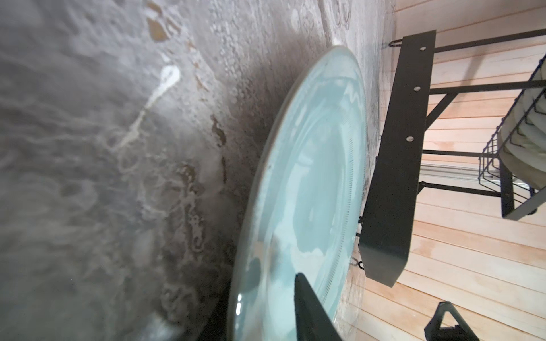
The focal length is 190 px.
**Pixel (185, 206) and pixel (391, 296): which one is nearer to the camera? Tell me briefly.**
pixel (185, 206)

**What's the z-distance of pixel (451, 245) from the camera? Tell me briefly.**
Looks like 27.8 in.

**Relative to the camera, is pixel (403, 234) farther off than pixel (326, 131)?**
yes

